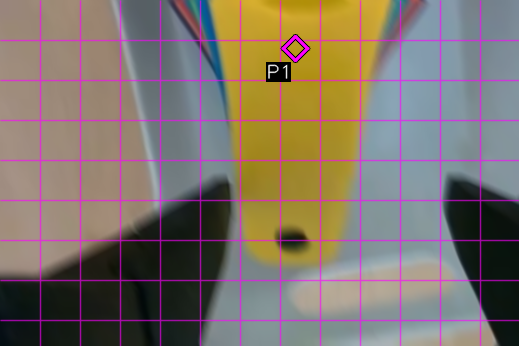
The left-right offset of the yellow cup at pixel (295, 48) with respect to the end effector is 1 centimetre left.
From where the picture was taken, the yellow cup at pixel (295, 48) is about 9 centimetres away.
